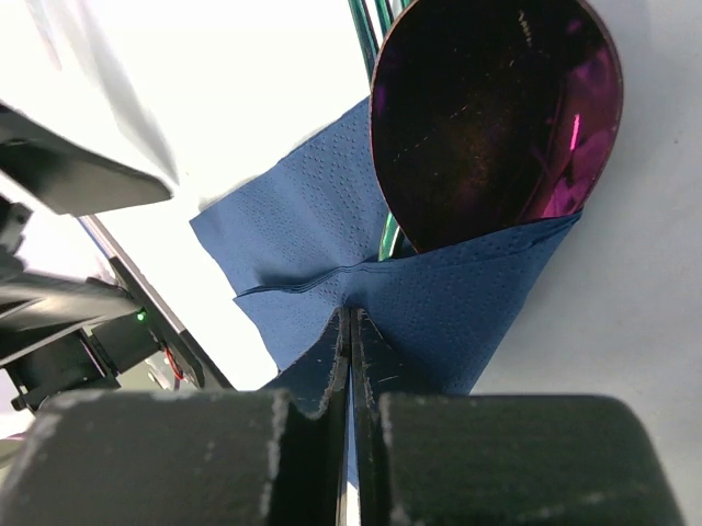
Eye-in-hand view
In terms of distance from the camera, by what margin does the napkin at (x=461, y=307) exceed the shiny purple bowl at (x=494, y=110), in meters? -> 0.029 metres
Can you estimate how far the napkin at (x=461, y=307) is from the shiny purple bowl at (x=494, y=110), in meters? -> 0.049 metres
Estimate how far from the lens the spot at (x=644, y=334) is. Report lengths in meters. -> 0.083 metres
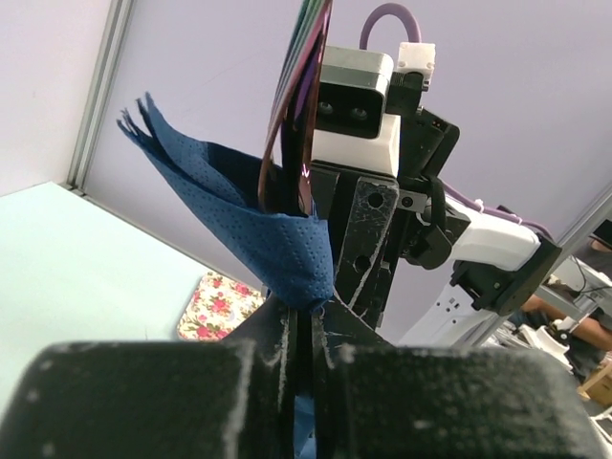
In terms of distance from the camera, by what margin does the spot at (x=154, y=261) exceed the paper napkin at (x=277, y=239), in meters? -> 0.687 metres
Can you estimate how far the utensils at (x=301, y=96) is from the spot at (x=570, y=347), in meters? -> 1.742 metres
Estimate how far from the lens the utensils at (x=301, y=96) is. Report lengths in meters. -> 0.094 metres
